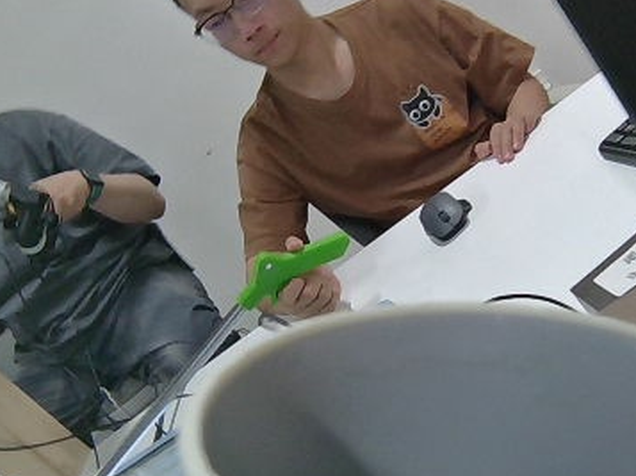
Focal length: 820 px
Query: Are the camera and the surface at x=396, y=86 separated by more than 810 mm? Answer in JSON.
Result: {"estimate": true}
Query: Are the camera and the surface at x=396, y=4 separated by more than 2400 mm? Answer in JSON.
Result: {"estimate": false}
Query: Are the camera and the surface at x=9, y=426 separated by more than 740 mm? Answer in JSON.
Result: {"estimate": true}
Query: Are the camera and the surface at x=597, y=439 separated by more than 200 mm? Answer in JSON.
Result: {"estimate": false}
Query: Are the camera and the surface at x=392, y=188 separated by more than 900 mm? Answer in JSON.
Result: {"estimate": true}
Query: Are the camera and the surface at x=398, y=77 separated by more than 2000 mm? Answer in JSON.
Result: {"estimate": false}
